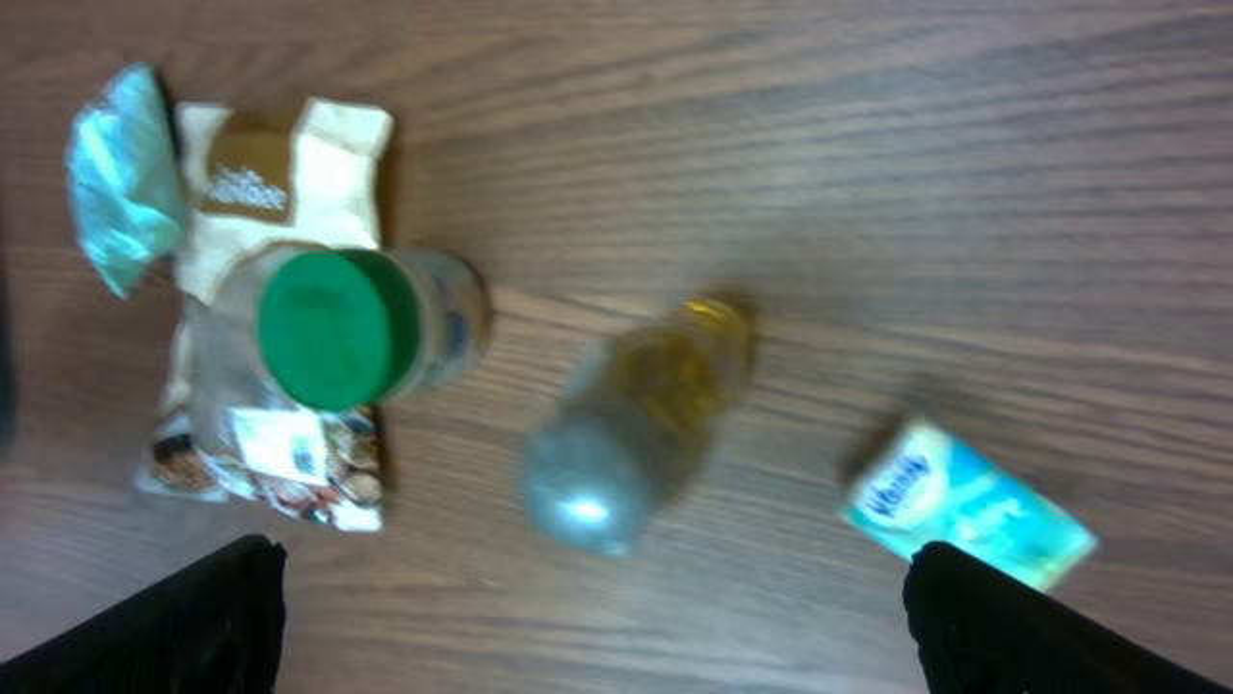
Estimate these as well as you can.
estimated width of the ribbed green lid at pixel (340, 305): 6.8 cm.
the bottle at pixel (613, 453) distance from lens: 13.2 cm.
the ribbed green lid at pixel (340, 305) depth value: 24.3 cm.
